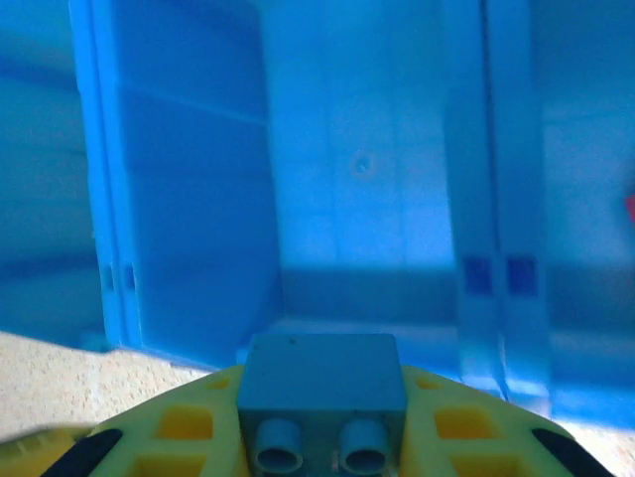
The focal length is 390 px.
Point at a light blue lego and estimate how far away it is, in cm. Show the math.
Location: (322, 412)
Endpoints: (238, 405), (405, 405)
Apparent span = 405 − 238 = 167 px
Actual span ≈ 3.0 cm
Depth = focal length × actual span ÷ apparent span = 390 × 3.0 ÷ 167 = 7.0 cm
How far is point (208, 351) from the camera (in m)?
0.206
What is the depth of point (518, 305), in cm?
10.5
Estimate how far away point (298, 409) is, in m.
0.071
